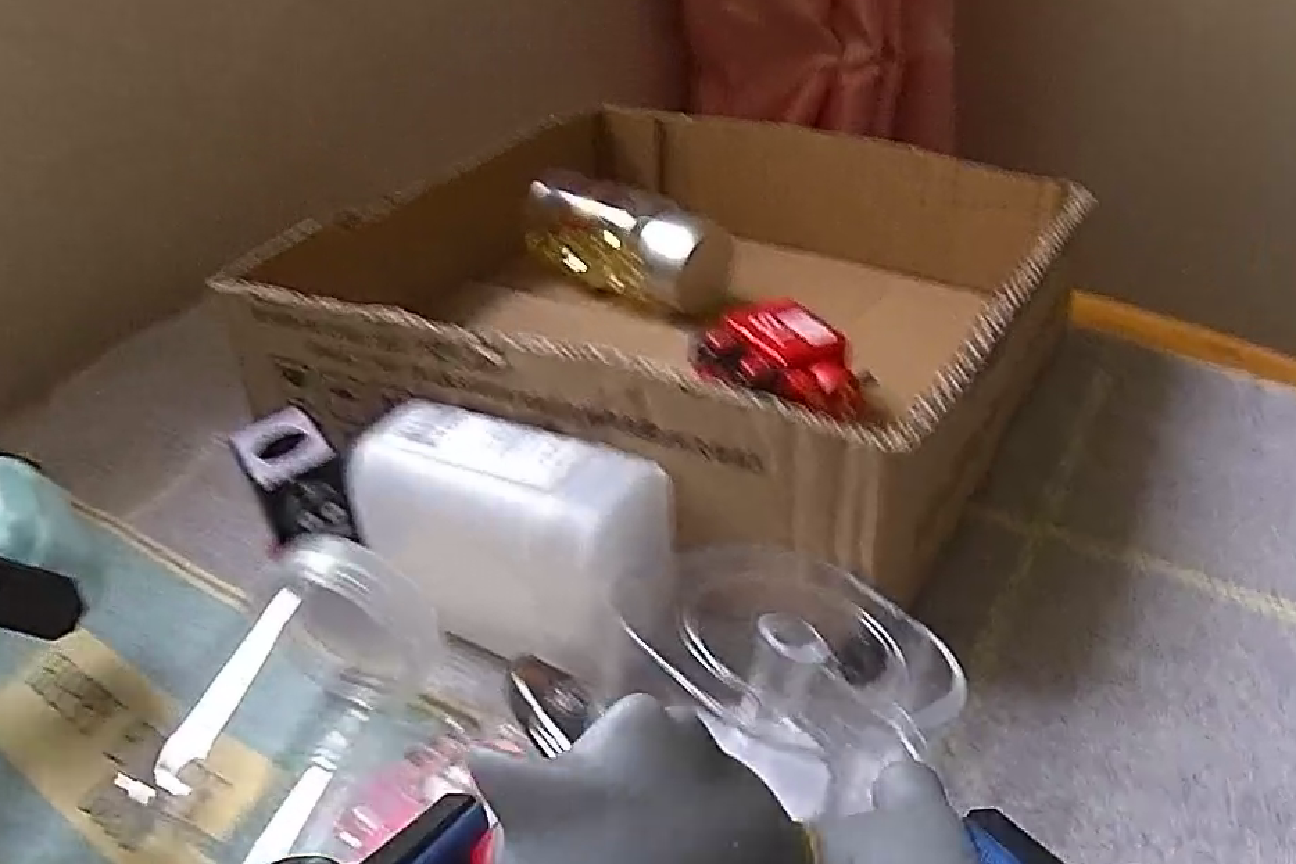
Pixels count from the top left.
In the wrist camera image, does the white plastic bottle need to be moved right or left to be at the cardboard box at (933, 258)?
A: left
B: right
=> B
Is the white plastic bottle narrow enough to fit in a gripper that opens to 3.1 cm?
A: No
B: Yes
=> A
Moving the white plastic bottle toward the cardboard box at (933, 258): up or down, as seen in the picture?
A: down
B: up
=> B
which direction in depth does the white plastic bottle travel to get to the cardboard box at (933, 258): farther from the camera or closer to it?
A: farther
B: closer
=> A
